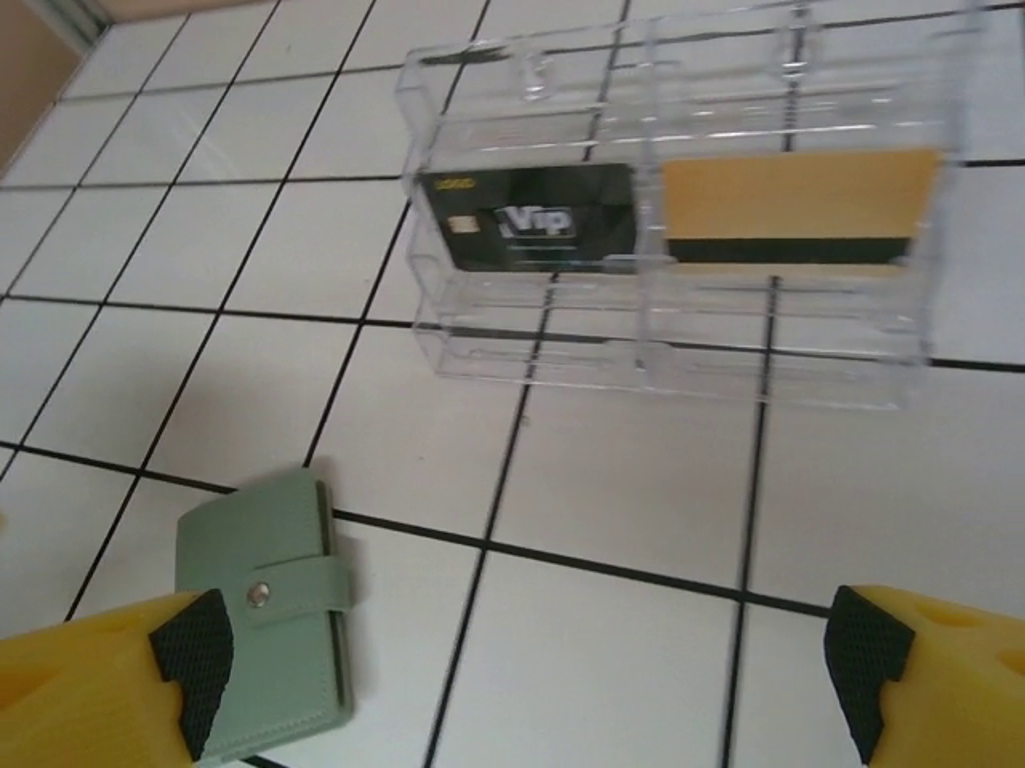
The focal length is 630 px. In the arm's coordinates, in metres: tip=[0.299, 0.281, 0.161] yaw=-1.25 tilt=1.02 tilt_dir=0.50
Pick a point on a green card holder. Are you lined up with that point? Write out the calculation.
Green card holder: at (258, 544)
Going straight down, the gripper lands at: (653, 698)
Gap right in the image ≈ -0.157 m
Gap up in the image ≈ 0.064 m
Image right, in the arm's axes = (cos(yaw), sin(yaw)) = (cos(-1.25), sin(-1.25)) = (0.315, -0.949)
Image up, in the arm's axes = (-sin(yaw), cos(yaw)) = (0.949, 0.315)
Move = gap right · image right + gap up · image up = -0.157 · (0.315, -0.949) + 0.064 · (0.949, 0.315) = (0.011, 0.169) m
Target = tip + move = (0.299, 0.281) + (0.011, 0.169) = (0.310, 0.450) m
Distance to move = √(0.011² + 0.169²) = 0.169 m
Lined up (within 0.02 m)? 0.169 ≥ 0.02, so no
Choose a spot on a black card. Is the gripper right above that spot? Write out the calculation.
Black card: at (556, 216)
Going straight down, the gripper lands at: (653, 698)
Gap right in the image ≈ -0.009 m
Gap up in the image ≈ 0.169 m
Image right, in the arm's axes = (cos(yaw), sin(yaw)) = (cos(-1.25), sin(-1.25)) = (0.315, -0.949)
Image up, in the arm's axes = (-sin(yaw), cos(yaw)) = (0.949, 0.315)
Move = gap right · image right + gap up · image up = -0.009 · (0.315, -0.949) + 0.169 · (0.949, 0.315) = (0.158, 0.062) m
Target = tip + move = (0.299, 0.281) + (0.158, 0.062) = (0.457, 0.343) m
Distance to move = √(0.158² + 0.062²) = 0.170 m
Lined up (within 0.02 m)? 0.170 ≥ 0.02, so no
